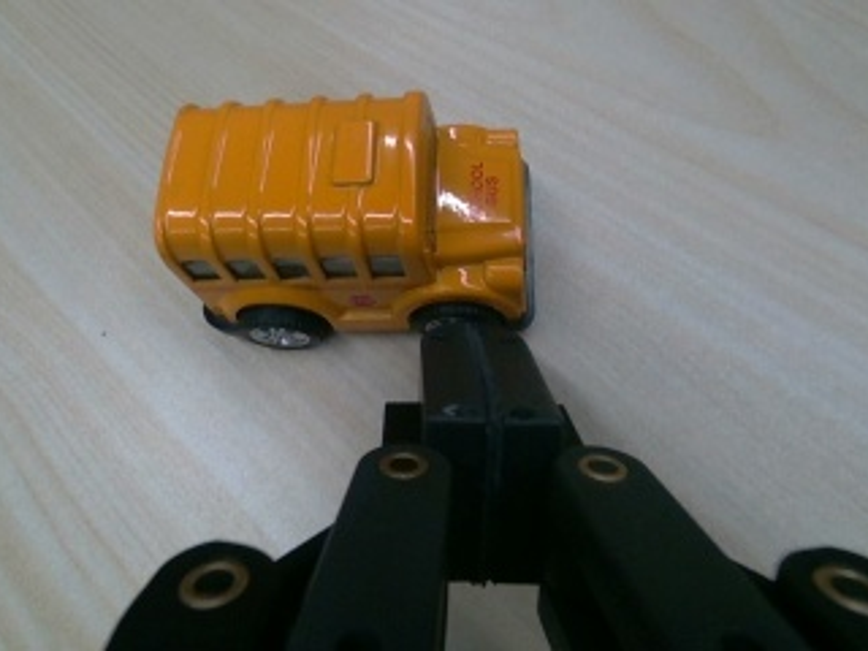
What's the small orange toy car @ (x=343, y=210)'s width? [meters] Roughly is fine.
0.04 m
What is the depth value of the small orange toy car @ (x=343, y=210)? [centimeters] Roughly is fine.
9 cm
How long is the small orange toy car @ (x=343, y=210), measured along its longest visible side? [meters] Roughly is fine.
0.06 m
